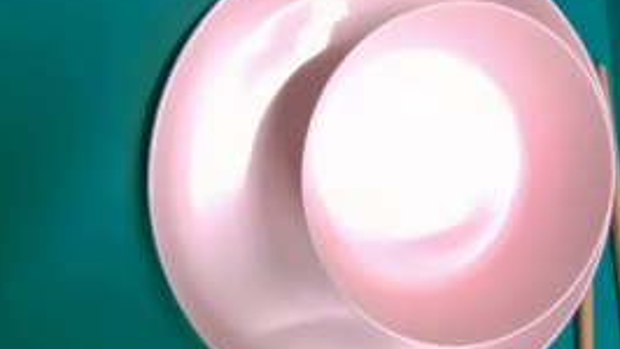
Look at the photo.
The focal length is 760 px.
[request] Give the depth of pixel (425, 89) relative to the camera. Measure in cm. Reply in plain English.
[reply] The estimated depth of pixel (425, 89) from the camera is 29.3 cm.
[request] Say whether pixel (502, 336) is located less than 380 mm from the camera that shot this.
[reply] yes
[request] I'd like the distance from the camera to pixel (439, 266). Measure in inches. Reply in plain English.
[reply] Seen from the camera, pixel (439, 266) lies at a depth of 11.8 in.
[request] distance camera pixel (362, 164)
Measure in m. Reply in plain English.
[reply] The depth of pixel (362, 164) is 0.290 m.
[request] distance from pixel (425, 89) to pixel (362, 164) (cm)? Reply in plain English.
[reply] Pixel (362, 164) lies at a distance from pixel (425, 89) of about 3.8 cm.
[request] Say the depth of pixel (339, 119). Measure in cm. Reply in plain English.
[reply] Pixel (339, 119) sits 28.5 cm from the camera.
